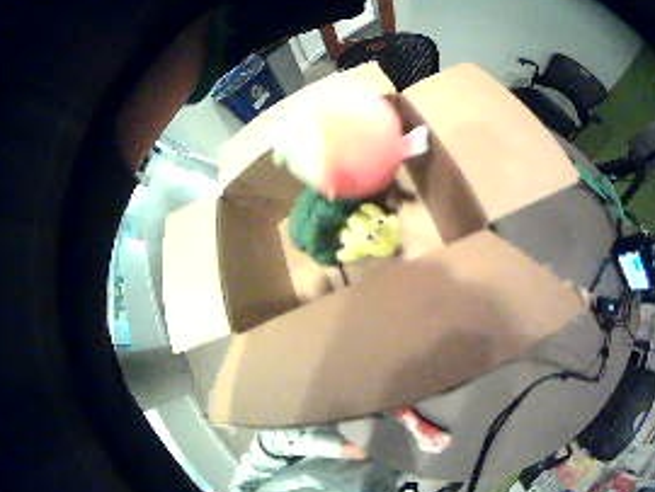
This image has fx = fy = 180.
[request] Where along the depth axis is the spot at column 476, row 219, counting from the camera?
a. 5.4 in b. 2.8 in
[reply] a
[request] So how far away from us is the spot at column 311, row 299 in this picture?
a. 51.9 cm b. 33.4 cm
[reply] b
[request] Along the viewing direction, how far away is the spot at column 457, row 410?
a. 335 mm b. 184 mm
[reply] b
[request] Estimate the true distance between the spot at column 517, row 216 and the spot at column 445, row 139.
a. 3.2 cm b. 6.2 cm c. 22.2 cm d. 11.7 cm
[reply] c
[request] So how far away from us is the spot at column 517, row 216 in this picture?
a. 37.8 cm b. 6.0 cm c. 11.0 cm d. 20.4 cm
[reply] d
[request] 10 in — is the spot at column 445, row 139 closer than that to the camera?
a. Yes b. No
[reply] a
